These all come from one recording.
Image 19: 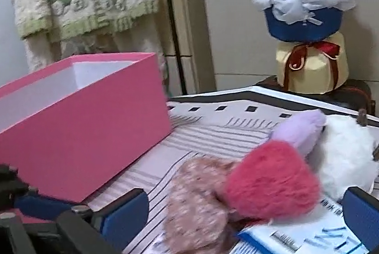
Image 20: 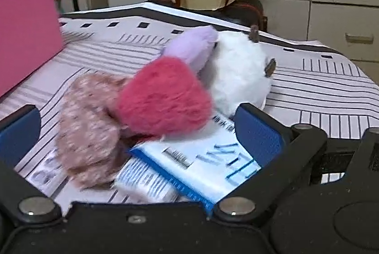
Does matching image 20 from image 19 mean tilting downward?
Yes
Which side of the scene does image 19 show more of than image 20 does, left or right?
Left
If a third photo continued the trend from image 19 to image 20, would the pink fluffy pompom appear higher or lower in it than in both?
Higher
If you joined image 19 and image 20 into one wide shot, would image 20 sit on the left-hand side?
No
